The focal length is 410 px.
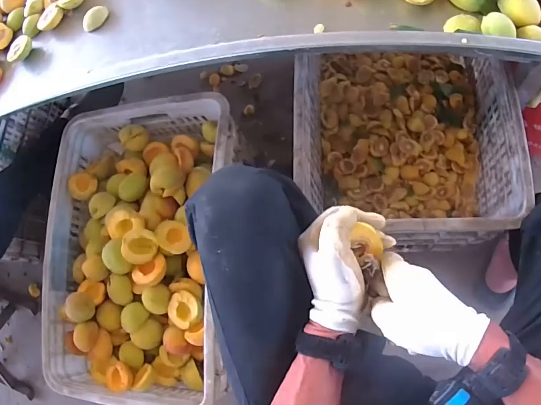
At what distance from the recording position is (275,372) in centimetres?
38.1

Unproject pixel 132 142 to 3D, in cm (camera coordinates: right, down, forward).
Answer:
(-26.6, -11.9, 75.1)

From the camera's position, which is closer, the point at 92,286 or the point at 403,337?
the point at 403,337

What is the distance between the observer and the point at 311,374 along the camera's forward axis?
14.21 inches

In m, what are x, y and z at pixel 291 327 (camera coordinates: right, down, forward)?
(0.020, 0.123, 0.389)

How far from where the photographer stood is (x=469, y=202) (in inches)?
29.14

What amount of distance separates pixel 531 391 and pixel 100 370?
67.8cm

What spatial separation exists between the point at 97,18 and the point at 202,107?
263 mm

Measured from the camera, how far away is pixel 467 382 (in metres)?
0.307

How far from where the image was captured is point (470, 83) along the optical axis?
73.7cm

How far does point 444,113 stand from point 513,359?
22.42 inches

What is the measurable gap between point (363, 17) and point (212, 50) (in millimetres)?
207

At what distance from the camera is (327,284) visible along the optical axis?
380 millimetres

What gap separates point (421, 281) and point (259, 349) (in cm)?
17.1

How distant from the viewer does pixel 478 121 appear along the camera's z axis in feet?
2.384

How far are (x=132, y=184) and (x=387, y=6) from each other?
506 mm

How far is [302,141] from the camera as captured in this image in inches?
24.47

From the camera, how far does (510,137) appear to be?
1.838 ft

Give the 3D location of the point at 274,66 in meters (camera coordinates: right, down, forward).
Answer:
(0.001, -0.333, 0.958)
